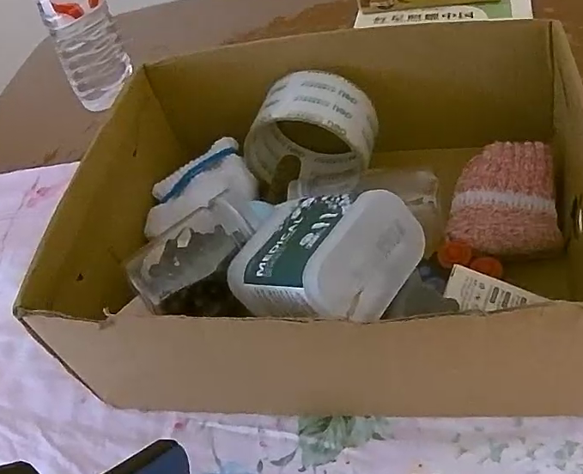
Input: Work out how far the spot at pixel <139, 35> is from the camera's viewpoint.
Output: approximately 0.720 meters
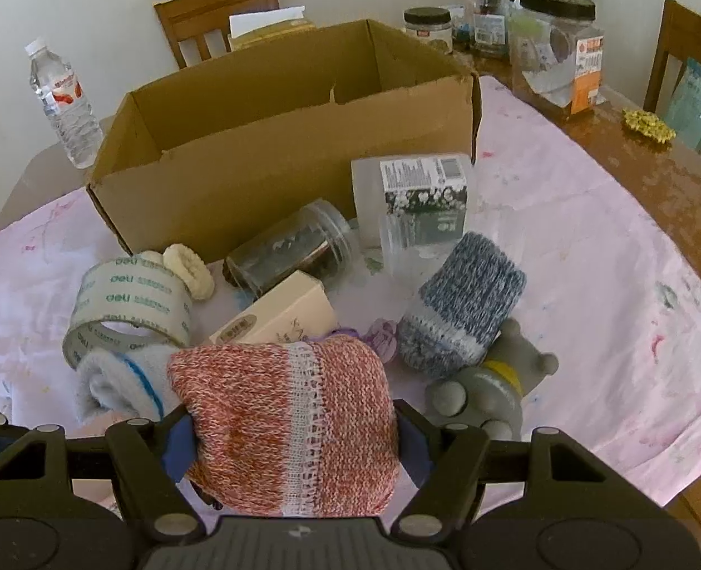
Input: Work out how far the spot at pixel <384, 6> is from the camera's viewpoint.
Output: approximately 1.219 meters
